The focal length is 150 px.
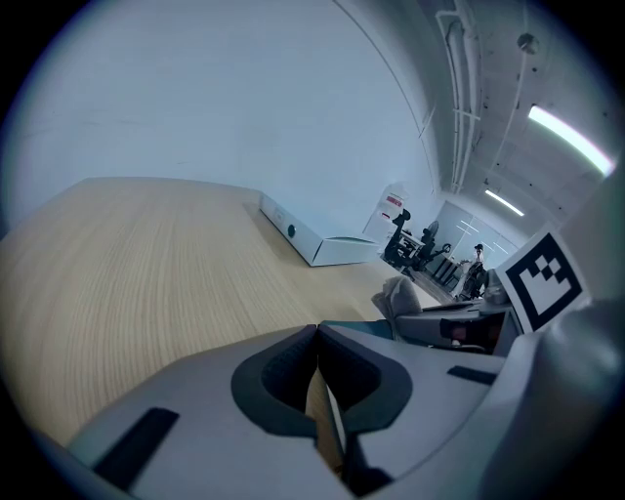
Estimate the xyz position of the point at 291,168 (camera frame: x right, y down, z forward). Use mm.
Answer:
(-144, -517, 829)

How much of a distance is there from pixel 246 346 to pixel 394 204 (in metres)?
1.943

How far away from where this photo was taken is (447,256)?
3624 mm

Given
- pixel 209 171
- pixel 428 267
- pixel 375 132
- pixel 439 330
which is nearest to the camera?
pixel 439 330

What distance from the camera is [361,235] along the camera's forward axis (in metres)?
0.365

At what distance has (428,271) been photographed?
12.746 ft

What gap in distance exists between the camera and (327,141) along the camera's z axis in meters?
0.855

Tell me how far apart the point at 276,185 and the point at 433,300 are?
0.931 m

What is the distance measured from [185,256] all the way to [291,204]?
28.4 cm

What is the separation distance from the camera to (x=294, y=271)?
0.799 ft

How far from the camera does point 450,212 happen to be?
11.546 feet

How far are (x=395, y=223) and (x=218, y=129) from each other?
2.434 metres

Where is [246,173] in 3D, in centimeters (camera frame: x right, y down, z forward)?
(-36.1, -41.9, 68.5)

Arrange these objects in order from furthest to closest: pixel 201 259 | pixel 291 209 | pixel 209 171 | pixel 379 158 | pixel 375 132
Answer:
1. pixel 379 158
2. pixel 375 132
3. pixel 209 171
4. pixel 291 209
5. pixel 201 259

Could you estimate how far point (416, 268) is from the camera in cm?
255.1

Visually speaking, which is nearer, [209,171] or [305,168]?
[209,171]

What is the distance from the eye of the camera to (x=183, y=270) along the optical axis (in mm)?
149

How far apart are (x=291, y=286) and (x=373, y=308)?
146 mm

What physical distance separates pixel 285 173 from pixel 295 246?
0.716m

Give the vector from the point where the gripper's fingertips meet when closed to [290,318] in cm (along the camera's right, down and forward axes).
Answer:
(-3.6, 2.4, 5.1)

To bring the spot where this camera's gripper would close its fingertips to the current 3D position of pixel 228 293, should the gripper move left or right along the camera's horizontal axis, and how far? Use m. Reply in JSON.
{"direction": "left", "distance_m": 0.110}

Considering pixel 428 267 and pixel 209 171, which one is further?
pixel 428 267

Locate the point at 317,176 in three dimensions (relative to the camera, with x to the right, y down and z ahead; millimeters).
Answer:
(20, -540, 976)

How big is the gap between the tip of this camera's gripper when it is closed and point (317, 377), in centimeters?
7.4

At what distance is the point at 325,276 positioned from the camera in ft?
0.876

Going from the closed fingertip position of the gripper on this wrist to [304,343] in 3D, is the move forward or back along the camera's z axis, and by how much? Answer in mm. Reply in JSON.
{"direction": "back", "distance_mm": 22}

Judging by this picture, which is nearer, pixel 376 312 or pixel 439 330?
pixel 439 330
